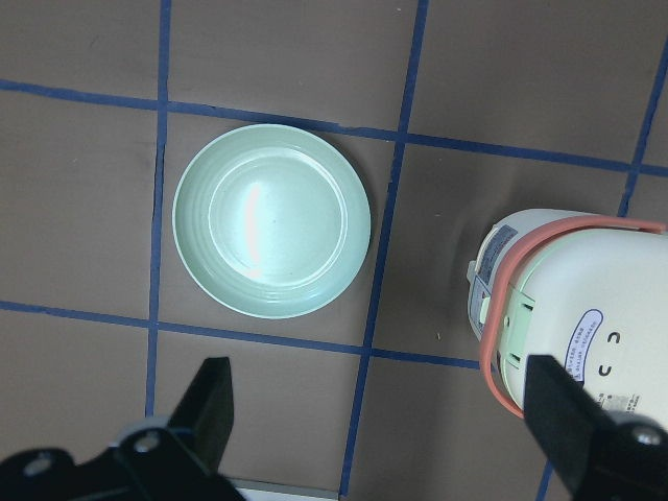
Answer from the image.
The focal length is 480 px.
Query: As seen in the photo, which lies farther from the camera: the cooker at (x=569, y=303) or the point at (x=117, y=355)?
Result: The point at (x=117, y=355)
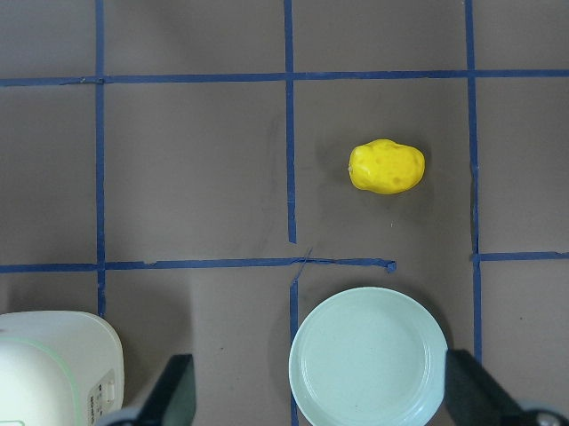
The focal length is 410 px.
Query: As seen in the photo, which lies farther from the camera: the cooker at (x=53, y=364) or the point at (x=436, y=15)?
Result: The point at (x=436, y=15)
